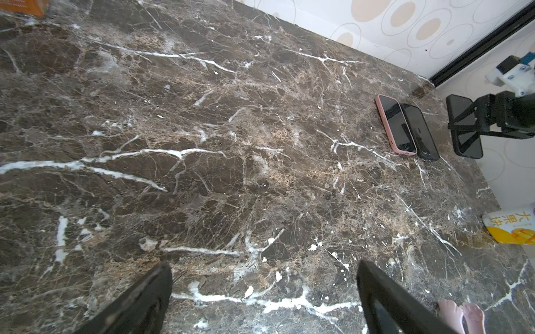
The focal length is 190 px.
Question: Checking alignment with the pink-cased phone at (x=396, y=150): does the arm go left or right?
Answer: Right for the pink-cased phone at (x=396, y=150).

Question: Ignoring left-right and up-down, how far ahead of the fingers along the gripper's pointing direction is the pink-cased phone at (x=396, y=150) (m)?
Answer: 0.318m along the approach axis.

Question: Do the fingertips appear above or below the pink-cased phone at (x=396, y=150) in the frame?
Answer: In the frame, the fingertips are below the pink-cased phone at (x=396, y=150).

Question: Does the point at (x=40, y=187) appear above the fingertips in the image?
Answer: Yes.

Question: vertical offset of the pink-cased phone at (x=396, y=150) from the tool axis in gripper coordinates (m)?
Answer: It's 0.065m down in the gripper's frame.

